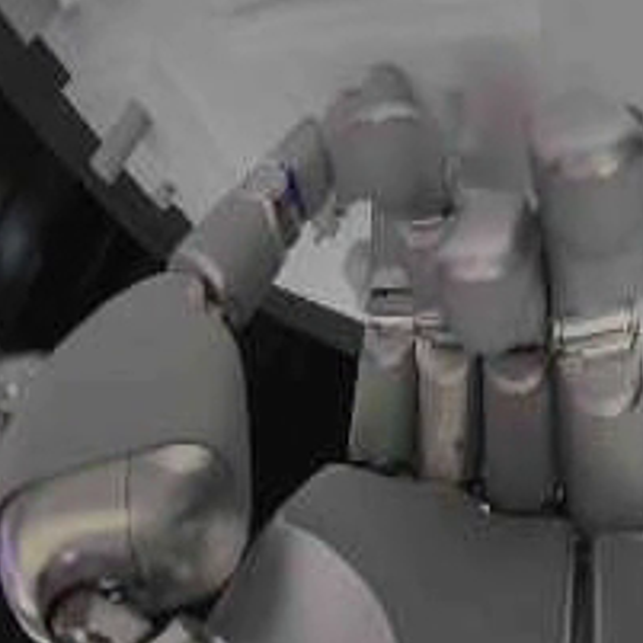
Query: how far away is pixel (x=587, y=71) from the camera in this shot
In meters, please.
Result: ~0.087 metres
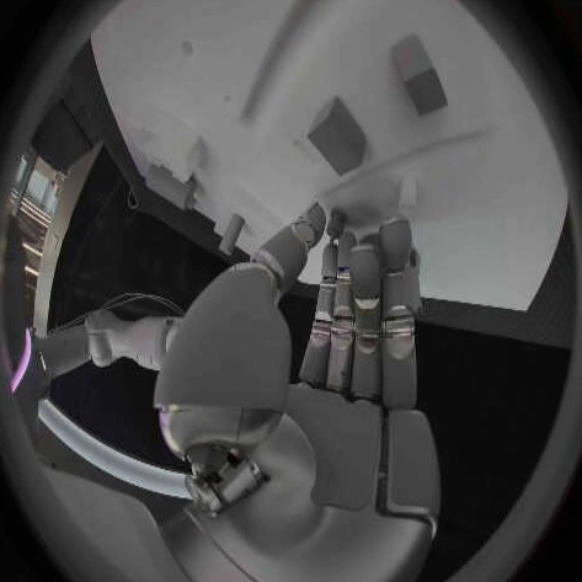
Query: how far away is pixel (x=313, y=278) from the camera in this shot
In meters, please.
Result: ~0.306 metres
